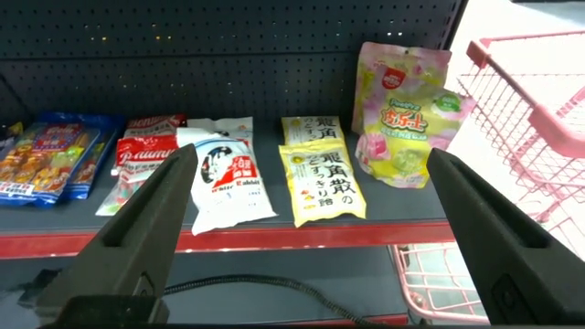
<question>How far is the yellow bag at (x=319, y=183) from where the picture was taken in metres? Don't guess: give "none" if it isn't shown.</question>
<answer>about 0.537 m</answer>
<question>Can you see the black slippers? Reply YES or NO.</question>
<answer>NO</answer>
<question>At what distance from the camera does the white bag at (x=224, y=174) appear in metres? Don't guess: give "none" if it isn't shown.</question>
<answer>about 0.511 m</answer>
